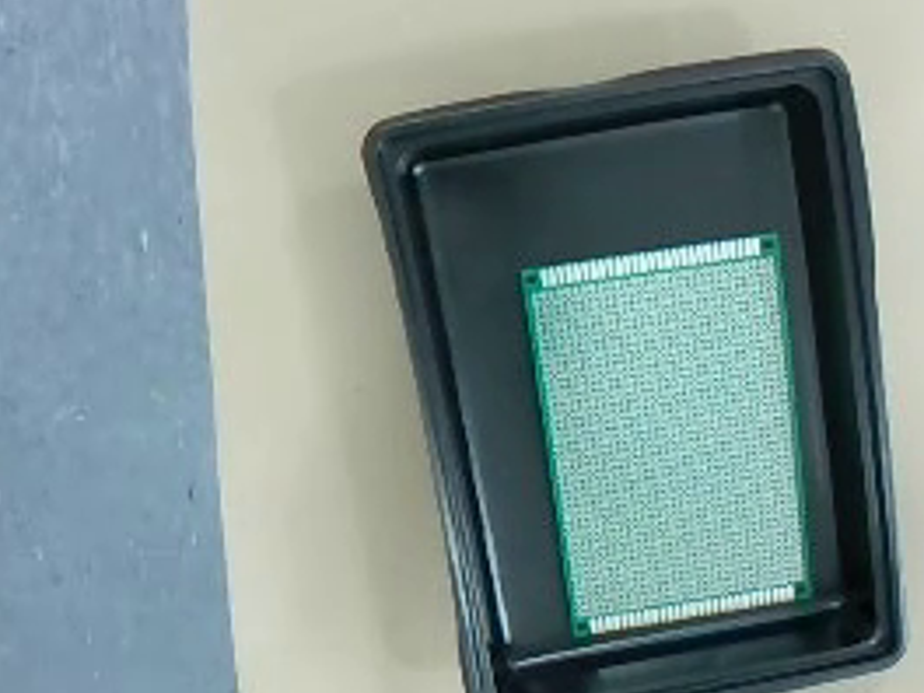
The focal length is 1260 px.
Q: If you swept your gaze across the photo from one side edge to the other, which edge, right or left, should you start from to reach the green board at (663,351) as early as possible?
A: Right
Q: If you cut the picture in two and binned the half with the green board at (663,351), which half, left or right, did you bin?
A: Right
